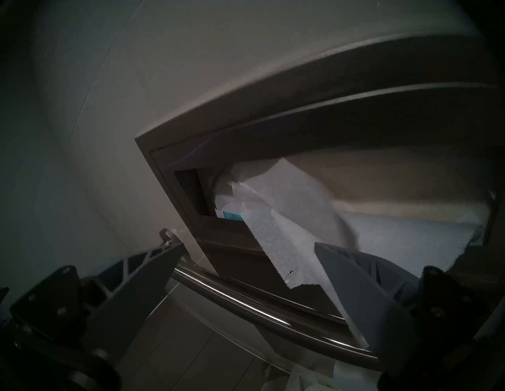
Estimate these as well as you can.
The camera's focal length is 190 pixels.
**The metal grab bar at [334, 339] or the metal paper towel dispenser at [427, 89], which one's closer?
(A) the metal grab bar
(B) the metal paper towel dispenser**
B

